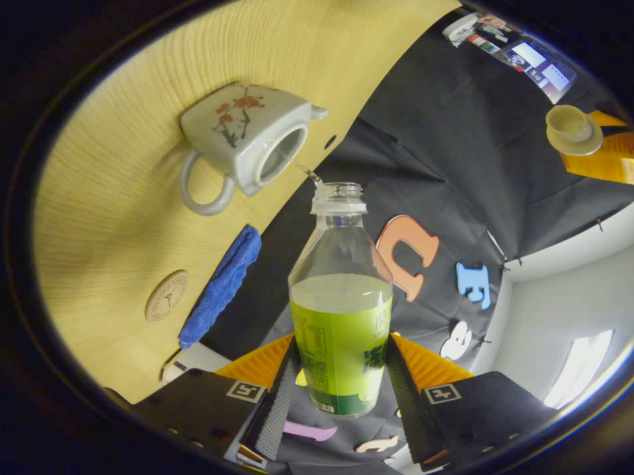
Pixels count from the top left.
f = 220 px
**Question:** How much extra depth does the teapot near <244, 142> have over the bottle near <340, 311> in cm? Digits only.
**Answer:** 2.4

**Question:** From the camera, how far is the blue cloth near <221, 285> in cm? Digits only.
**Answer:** 47.2

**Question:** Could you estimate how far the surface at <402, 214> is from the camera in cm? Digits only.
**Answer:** 84.5

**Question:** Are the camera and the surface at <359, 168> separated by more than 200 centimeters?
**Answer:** No.

